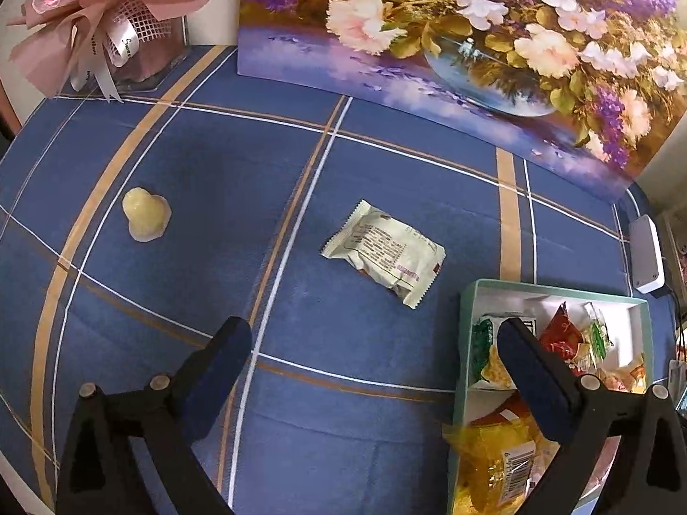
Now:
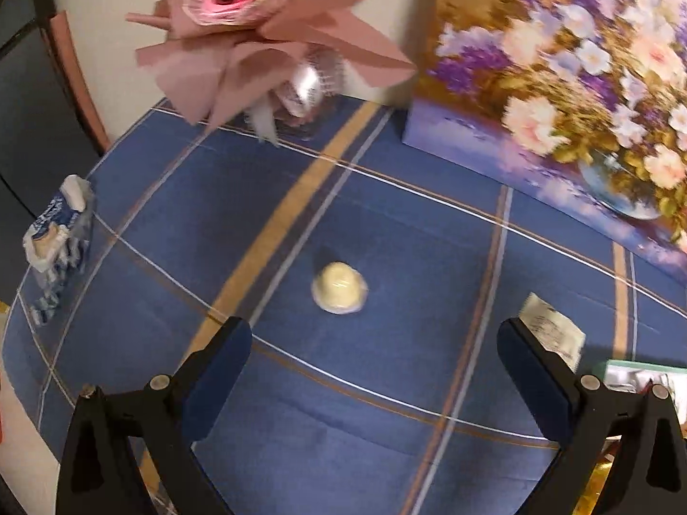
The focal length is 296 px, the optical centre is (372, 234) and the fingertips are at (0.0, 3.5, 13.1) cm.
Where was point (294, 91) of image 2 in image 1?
[113, 45]
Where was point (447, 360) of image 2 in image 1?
[245, 281]
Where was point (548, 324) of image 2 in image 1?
[376, 234]
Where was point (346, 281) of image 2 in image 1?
[138, 203]
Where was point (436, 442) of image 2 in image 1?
[242, 381]
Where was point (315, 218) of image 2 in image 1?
[141, 157]
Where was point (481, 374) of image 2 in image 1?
[288, 298]
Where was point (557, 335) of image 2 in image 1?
[390, 246]
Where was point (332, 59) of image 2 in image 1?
[141, 8]
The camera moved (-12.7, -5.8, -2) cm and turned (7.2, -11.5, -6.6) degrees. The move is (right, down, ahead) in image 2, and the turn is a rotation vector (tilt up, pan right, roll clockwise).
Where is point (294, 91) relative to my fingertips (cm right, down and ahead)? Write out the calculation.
Same point in image 1: (113, 45)
Lens distortion: too large to triangulate
Depth ≈ 25.0 cm
Right of the camera ≈ -7.4 cm
Down from the camera ≈ -13.6 cm
Offset = (right, down, depth) - fingertips = (-7.4, -13.6, 25.0) - (0.0, 3.5, 13.1) = (-7.4, -17.1, 11.9) cm
If I closed now, would that point be between the fingertips? no
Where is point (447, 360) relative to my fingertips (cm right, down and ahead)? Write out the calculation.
Same point in image 1: (245, 281)
Lens distortion: too large to triangulate
Depth ≈ 24.3 cm
Right of the camera ≈ 6.7 cm
Down from the camera ≈ 11.3 cm
Offset = (right, down, depth) - fingertips = (6.7, 11.3, 24.3) - (0.0, 3.5, 13.1) = (6.7, 7.8, 11.2) cm
If I closed now, would that point be between the fingertips? no
